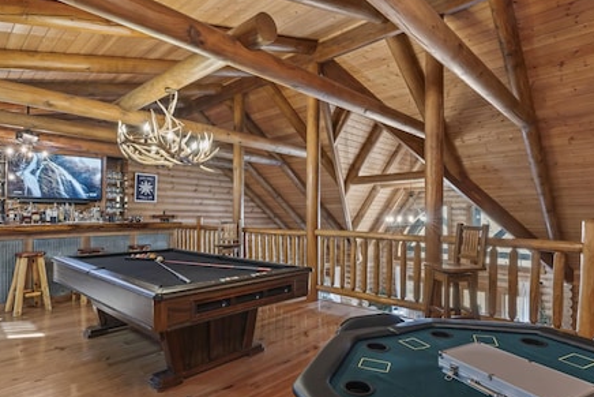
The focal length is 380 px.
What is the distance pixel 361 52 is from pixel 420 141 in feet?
6.57

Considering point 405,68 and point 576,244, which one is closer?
point 576,244

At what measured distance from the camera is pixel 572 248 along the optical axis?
2.85 m

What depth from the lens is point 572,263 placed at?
6.64 meters

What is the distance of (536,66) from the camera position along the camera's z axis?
4.43m

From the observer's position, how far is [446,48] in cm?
305

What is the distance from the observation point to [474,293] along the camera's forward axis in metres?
3.70

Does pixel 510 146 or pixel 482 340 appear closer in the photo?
pixel 482 340

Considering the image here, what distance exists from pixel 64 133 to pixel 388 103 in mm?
5027

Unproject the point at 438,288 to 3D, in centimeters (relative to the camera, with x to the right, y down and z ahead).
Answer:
(156, 99, 406)

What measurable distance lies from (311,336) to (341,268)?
4.31 feet

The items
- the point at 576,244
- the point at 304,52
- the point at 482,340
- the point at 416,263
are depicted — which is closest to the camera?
the point at 482,340

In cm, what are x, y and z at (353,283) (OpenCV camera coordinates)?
(73, 108, 477)

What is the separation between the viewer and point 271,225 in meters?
11.6

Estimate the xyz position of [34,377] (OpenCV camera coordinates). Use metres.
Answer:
(-1.90, 1.30, 2.85)

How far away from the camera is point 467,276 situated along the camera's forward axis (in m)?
3.70

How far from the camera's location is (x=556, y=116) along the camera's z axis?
4.73m

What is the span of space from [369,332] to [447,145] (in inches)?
210

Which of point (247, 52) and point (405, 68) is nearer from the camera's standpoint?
point (247, 52)

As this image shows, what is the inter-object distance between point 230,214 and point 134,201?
261 cm

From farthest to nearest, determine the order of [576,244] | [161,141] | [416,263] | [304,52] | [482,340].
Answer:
1. [304,52]
2. [416,263]
3. [161,141]
4. [576,244]
5. [482,340]

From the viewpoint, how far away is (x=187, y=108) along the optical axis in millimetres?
8437

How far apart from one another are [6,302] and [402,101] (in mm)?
6092
